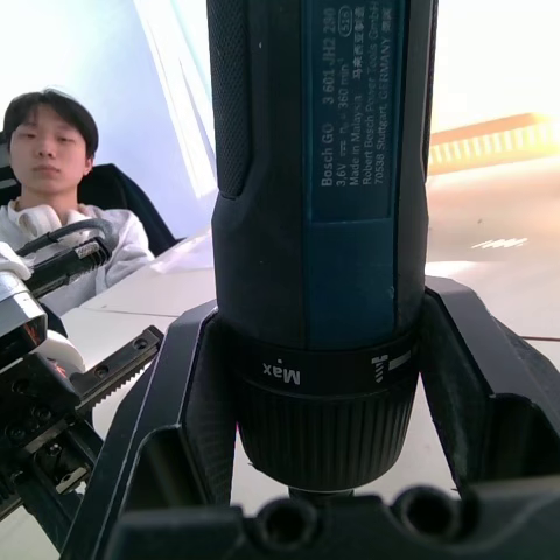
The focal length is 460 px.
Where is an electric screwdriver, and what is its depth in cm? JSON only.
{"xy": [322, 82], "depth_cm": 6.0}
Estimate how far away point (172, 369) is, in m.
0.070
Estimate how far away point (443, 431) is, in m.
0.075
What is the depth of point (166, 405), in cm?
6.3
